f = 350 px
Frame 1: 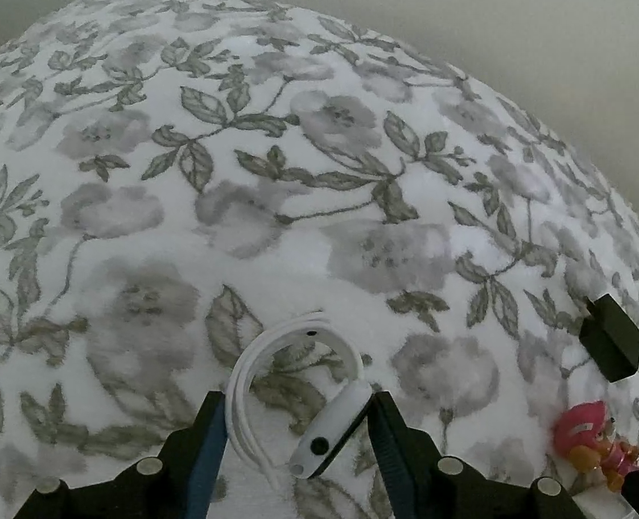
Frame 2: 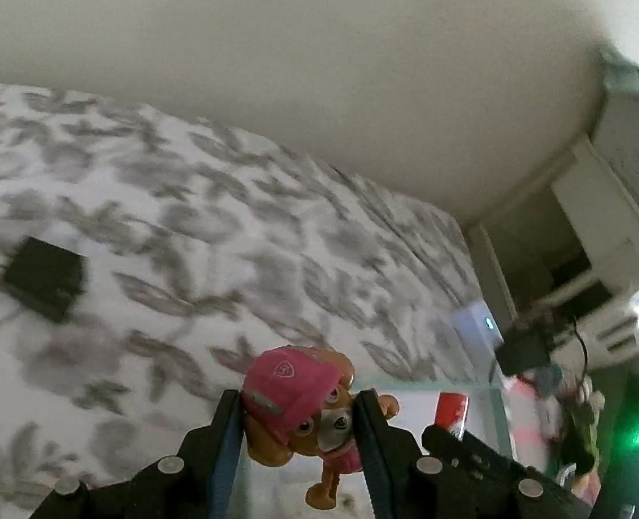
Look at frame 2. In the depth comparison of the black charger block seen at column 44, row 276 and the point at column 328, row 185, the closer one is the black charger block seen at column 44, row 276.
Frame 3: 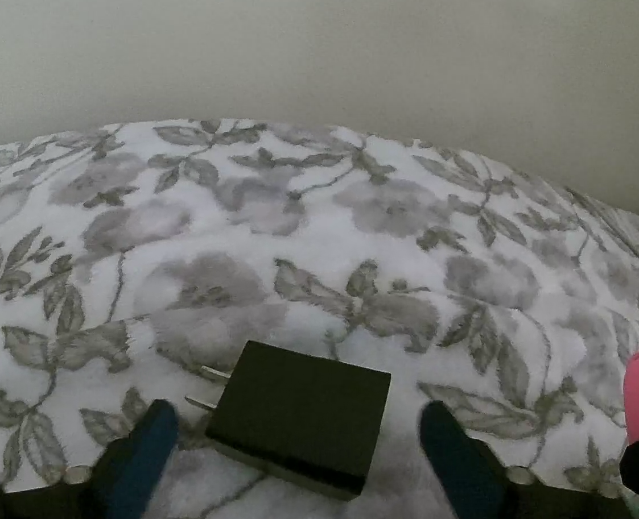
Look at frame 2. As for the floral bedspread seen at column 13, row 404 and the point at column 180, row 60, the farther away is the point at column 180, row 60.
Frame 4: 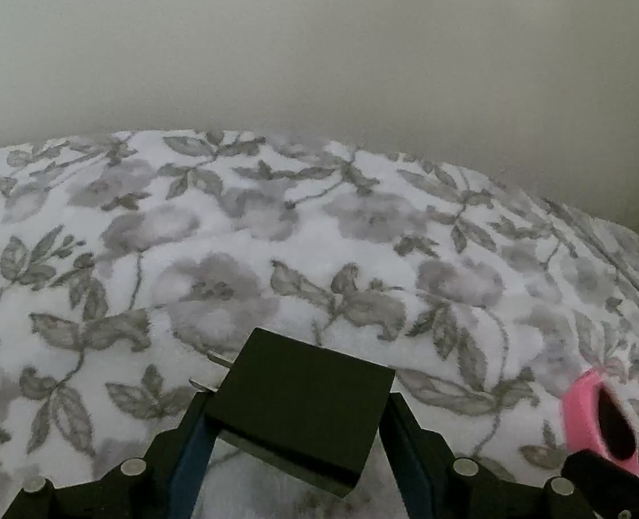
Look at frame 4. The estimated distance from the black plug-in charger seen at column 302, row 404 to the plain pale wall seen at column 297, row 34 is 31.5 centimeters.
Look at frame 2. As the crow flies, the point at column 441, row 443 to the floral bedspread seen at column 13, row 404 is 26.7 centimeters.
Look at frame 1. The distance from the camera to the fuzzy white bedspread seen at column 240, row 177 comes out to 20.3 centimeters.
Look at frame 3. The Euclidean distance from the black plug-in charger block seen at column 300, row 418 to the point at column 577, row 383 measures 15.6 centimeters.
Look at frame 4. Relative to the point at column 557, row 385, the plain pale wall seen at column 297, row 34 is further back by 10.4 centimeters.
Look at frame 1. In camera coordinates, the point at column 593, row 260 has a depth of 24.0 centimeters.
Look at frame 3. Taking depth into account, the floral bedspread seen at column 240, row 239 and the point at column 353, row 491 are 13.5 centimeters apart.
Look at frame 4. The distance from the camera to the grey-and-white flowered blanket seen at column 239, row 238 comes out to 21.8 centimeters.
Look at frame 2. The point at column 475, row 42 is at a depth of 35.5 centimeters.
